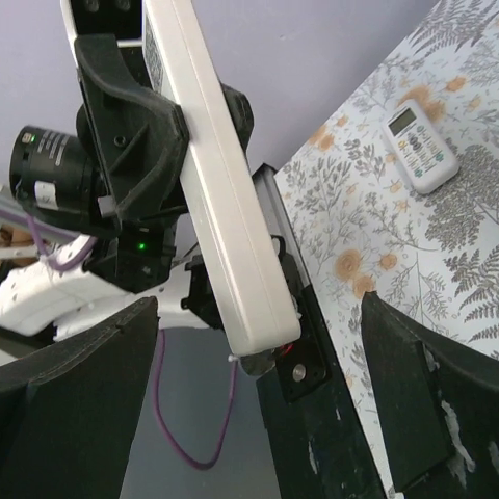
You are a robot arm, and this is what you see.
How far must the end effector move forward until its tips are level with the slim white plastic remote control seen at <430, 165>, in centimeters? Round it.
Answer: 26cm
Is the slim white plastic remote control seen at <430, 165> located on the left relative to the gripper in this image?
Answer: No
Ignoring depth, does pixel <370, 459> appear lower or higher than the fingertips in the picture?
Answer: Lower
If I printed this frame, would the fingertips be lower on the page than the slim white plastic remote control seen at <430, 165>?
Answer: Yes
